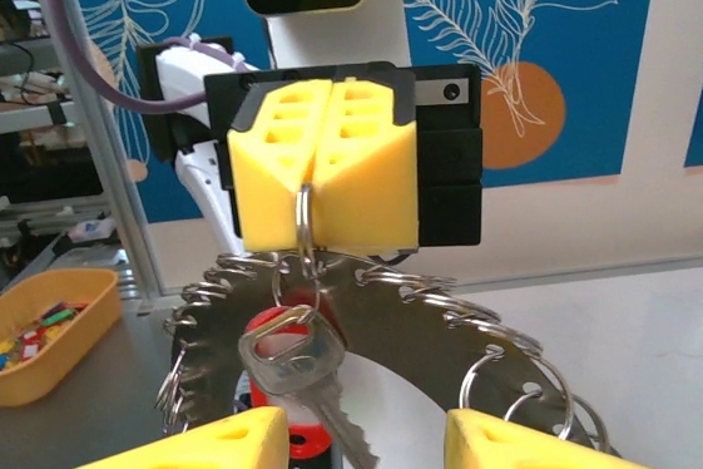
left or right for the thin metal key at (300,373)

left

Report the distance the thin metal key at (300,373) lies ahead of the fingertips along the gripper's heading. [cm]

2.2

